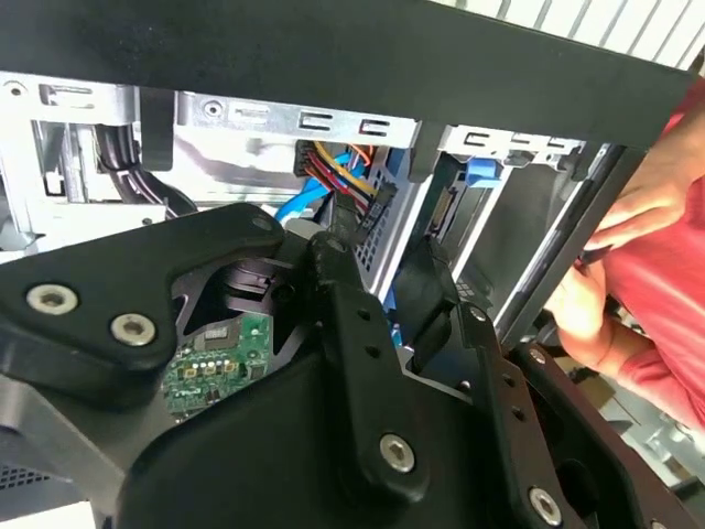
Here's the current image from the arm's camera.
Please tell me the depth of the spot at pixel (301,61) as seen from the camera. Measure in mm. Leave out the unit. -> 127
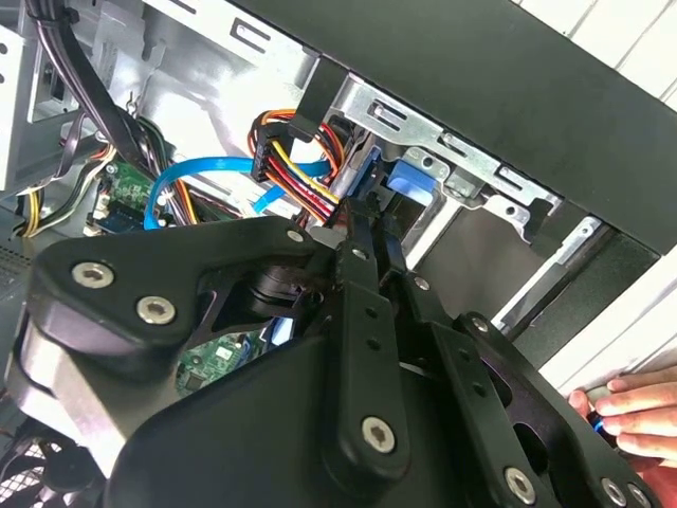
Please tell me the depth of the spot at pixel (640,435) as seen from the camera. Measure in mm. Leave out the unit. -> 351
